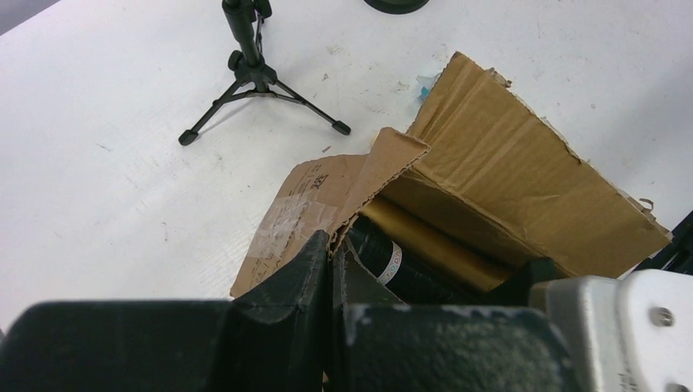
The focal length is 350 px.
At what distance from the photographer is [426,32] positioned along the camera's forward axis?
1.496 feet

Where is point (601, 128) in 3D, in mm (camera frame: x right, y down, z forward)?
(329, -92, 448)

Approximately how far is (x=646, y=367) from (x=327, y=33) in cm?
44.9

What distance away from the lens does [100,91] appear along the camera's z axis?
0.416 m

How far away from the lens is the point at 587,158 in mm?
441

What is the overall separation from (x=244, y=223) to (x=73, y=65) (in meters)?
0.284

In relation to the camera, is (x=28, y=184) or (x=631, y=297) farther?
(x=28, y=184)

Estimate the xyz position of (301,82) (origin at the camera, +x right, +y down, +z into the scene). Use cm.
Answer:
(-5.2, -14.4, 43.4)

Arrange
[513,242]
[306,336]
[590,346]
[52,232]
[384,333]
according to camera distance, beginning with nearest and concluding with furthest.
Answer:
[384,333] → [306,336] → [590,346] → [513,242] → [52,232]

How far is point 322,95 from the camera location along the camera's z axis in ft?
1.420

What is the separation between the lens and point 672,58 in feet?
1.545

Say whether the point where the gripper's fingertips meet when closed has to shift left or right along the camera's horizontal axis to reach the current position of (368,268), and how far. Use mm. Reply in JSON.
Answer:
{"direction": "right", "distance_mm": 21}

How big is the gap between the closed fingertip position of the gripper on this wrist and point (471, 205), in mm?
115

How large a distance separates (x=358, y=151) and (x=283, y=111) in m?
0.103

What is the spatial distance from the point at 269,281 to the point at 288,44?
0.415 metres

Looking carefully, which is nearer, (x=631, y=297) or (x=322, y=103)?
(x=631, y=297)

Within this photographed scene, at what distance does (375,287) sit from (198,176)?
36.8 cm

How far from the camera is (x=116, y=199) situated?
0.398 meters

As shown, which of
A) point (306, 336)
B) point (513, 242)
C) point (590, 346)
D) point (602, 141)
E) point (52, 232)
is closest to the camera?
point (306, 336)

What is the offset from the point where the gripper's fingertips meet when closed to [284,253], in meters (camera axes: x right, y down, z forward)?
(-0.025, 0.010, 0.032)

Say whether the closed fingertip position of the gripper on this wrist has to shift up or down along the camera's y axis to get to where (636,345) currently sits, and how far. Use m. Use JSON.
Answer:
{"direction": "down", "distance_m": 0.022}

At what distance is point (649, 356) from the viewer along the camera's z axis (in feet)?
0.308

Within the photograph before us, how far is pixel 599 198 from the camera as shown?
9.39 inches

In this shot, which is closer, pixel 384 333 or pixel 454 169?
pixel 384 333

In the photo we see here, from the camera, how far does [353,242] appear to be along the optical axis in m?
0.232

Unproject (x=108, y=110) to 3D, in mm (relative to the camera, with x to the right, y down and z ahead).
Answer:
(-279, -106, 413)

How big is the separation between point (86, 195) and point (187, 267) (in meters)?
0.143
